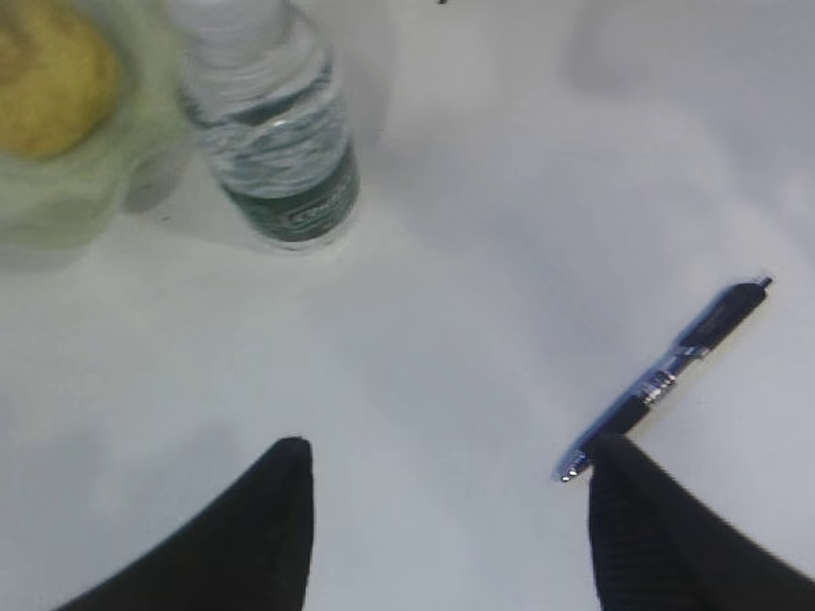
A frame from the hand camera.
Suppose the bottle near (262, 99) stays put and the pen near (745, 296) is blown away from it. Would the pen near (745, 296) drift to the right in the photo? yes
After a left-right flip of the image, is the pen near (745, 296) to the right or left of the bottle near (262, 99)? left
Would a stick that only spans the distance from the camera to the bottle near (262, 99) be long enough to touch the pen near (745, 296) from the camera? no
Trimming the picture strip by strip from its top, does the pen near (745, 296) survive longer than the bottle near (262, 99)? yes
